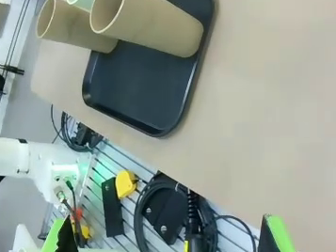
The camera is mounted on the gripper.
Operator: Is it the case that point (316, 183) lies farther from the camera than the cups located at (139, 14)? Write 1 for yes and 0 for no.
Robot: 0
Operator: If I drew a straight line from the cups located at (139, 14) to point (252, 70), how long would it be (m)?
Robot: 0.165 m.
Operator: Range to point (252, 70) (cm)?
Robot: 43.8 cm.
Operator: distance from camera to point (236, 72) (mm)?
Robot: 457 mm.
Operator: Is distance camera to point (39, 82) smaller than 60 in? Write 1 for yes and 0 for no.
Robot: 1
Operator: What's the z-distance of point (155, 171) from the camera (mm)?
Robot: 758 mm.
